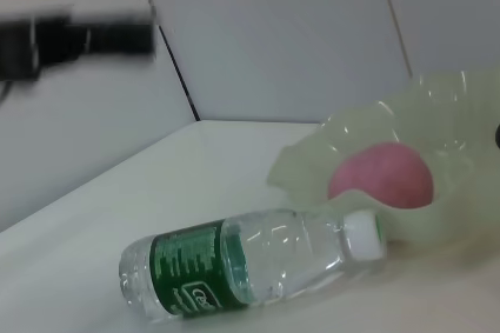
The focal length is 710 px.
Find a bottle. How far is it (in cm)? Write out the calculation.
Location: (264, 257)
Edges: (121, 286), (380, 232)
Size in pixels = √((380 − 121)² + (286 − 232)²) = 265 px
Actual size ≈ 17.5 cm
Depth = focal length × actual size ÷ size in pixels = 710 × 17.5 ÷ 265 = 46.9 cm
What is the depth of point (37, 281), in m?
0.697
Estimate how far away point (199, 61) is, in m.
0.920
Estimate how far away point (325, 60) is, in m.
0.716
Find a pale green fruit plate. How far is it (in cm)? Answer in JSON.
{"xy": [447, 115], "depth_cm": 56.7}
